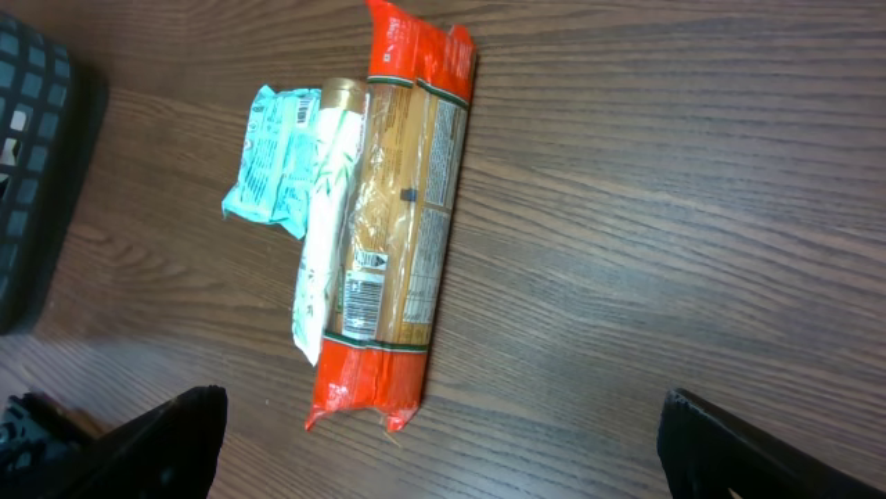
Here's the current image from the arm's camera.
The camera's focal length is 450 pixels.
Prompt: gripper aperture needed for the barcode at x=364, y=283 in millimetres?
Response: About 24mm.

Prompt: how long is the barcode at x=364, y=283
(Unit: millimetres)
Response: Somewhere around 44mm.

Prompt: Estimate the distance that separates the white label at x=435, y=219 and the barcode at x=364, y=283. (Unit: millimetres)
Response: Around 68mm.

